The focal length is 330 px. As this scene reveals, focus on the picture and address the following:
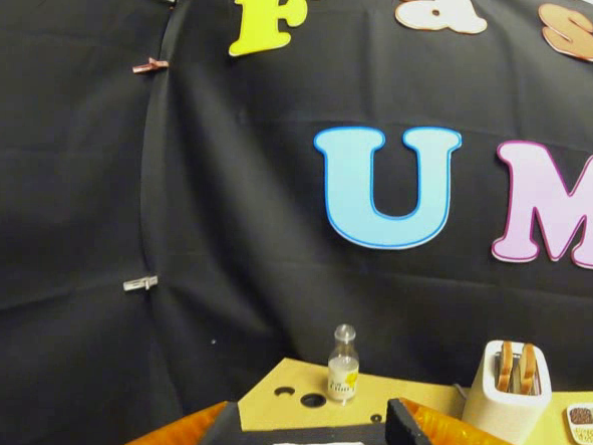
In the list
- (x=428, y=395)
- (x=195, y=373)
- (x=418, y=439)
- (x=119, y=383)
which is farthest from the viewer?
(x=195, y=373)

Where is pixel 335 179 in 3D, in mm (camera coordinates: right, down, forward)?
(92, -119, 759)

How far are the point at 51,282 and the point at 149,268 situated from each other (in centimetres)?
31.9

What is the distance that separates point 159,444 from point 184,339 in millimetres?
882

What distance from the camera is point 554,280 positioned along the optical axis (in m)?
0.54

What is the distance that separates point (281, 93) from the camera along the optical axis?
0.82 m

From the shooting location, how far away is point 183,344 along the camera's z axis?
33.86 inches

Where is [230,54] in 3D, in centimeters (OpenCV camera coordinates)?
(-20.7, -60.1, 86.2)

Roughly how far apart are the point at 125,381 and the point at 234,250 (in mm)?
534

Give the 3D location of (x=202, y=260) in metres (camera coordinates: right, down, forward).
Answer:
(-0.268, 0.116, 0.875)

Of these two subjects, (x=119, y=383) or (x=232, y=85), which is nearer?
(x=119, y=383)

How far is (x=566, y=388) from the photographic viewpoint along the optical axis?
483mm

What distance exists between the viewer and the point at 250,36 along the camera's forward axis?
0.83 metres

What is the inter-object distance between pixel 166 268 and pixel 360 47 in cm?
88.5

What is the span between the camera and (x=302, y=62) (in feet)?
2.61

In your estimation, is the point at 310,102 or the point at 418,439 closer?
the point at 418,439

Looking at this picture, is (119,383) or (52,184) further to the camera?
(119,383)

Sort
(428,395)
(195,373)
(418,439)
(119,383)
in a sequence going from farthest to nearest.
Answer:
(195,373)
(119,383)
(428,395)
(418,439)

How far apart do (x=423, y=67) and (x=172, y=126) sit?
0.73m

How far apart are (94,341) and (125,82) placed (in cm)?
83.2

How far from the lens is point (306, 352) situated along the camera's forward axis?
76.6cm

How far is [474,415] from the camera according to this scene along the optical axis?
37.9cm

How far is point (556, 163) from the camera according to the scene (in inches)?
21.26
